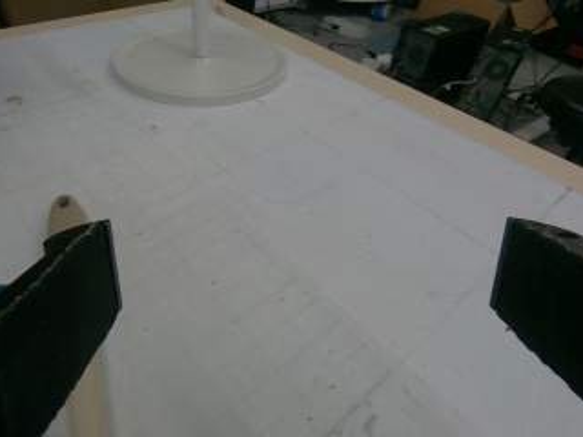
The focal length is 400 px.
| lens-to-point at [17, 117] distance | 14.0 inches |
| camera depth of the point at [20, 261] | 9.4 inches |
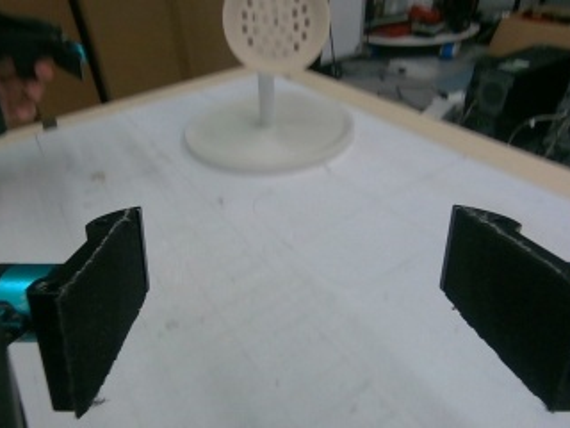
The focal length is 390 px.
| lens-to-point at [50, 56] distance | 13.4 inches |
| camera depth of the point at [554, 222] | 12.8 inches |
